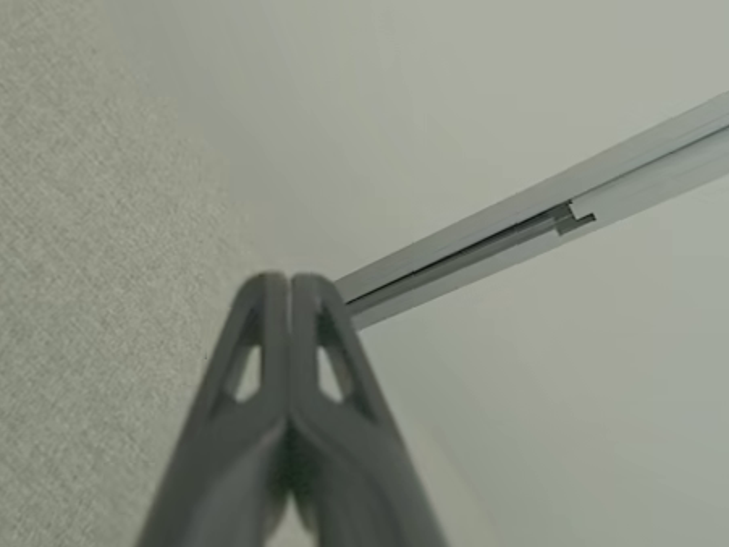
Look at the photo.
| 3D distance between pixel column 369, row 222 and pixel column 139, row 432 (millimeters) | 523 |
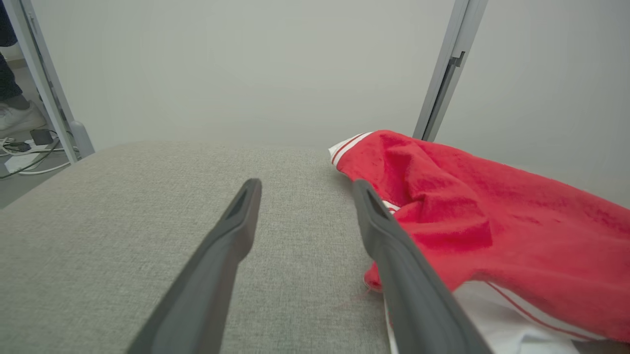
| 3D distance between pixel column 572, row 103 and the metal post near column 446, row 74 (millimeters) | 353 |
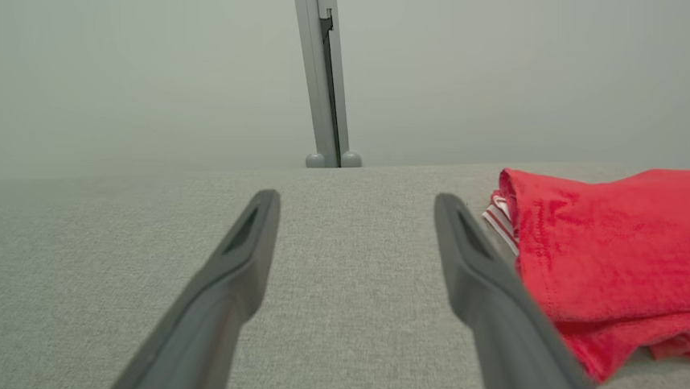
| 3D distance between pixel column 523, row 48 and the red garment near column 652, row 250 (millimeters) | 483 |
